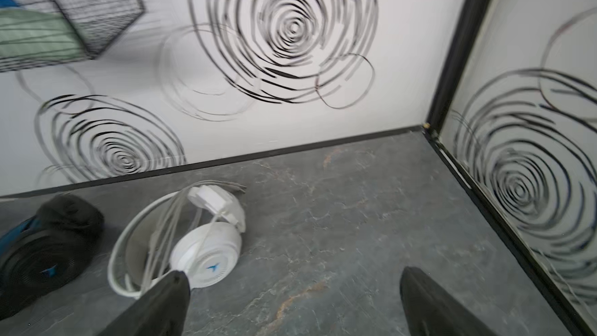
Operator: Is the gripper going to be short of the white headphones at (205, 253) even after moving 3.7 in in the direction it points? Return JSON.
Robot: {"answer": true}
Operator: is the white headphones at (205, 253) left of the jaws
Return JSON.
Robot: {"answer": true}
